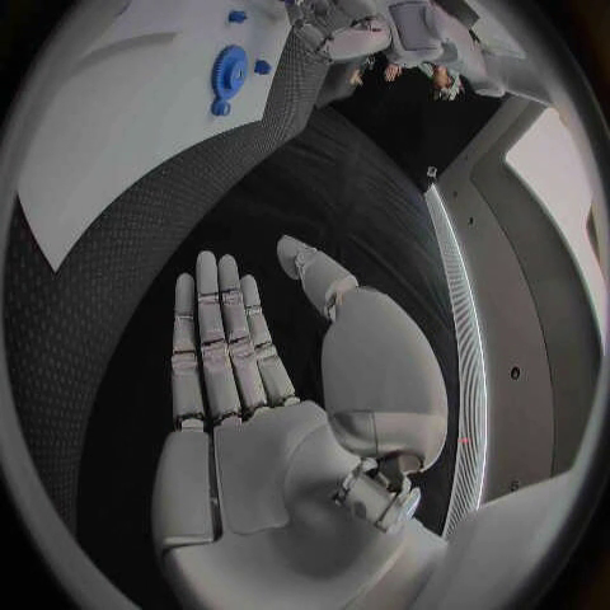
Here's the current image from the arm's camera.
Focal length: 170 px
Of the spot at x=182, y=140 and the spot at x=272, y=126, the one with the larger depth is the spot at x=272, y=126.
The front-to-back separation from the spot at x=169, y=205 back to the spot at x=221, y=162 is 2.7 inches.
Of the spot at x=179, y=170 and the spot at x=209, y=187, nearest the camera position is the spot at x=179, y=170.
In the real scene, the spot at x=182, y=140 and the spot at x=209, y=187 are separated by 4.7 inches, point to point.
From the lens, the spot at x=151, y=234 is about 6.6 inches away.
